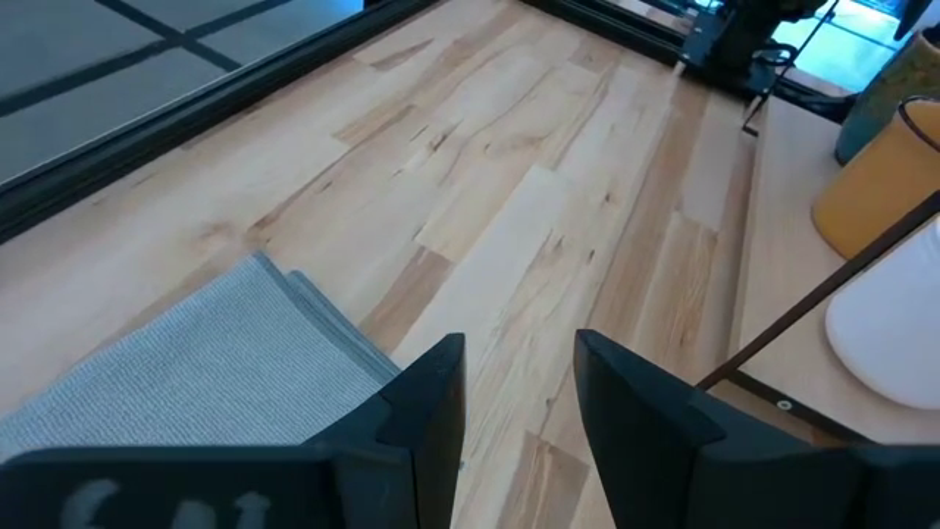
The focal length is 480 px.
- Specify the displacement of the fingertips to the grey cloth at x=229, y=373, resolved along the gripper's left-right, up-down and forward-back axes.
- Head 13.5 cm left, 7.6 cm down and 11.1 cm forward.
